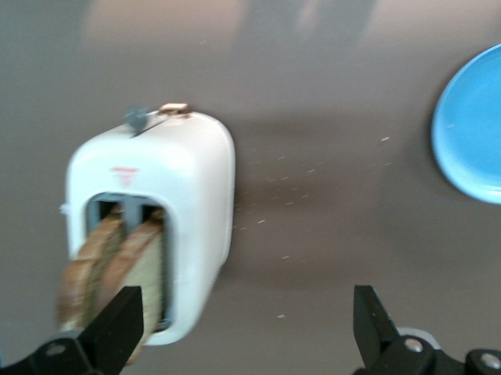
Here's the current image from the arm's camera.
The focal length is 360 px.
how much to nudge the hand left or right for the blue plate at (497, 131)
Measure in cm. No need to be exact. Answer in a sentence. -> The side-to-side move that centers the gripper on the blue plate is 29 cm right.
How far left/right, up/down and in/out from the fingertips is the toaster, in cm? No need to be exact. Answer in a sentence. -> The three-part move needed to put the fingertips on the toaster is 8 cm left, 5 cm up and 15 cm forward.
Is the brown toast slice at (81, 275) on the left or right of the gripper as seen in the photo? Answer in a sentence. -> To grasp the brown toast slice at (81, 275), the jaws have to slide left.
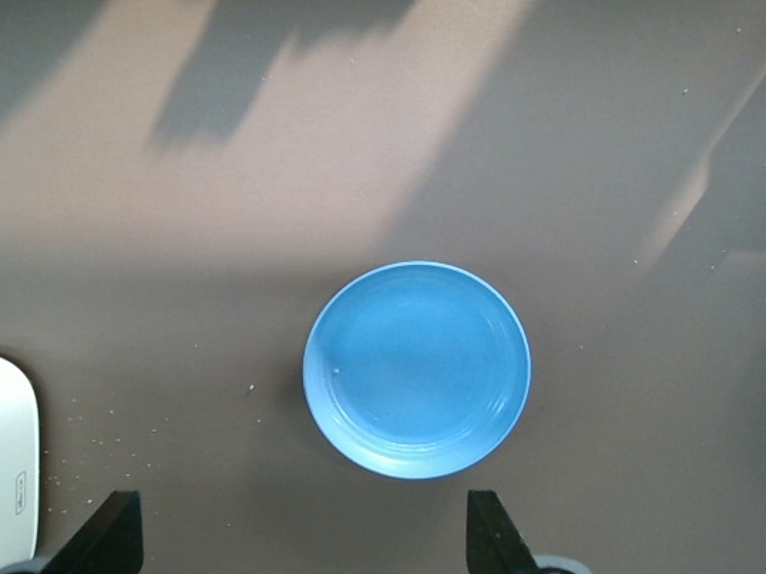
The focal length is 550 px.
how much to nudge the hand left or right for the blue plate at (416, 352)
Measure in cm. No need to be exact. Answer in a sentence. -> The side-to-side move that centers the gripper on the blue plate is 8 cm right.
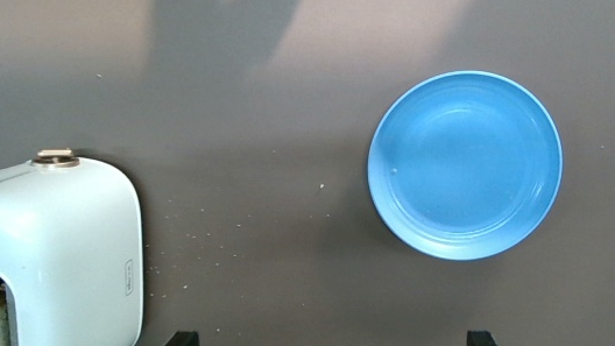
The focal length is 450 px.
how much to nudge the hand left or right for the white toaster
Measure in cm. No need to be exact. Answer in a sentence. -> The side-to-side move that centers the gripper on the white toaster is 24 cm left.
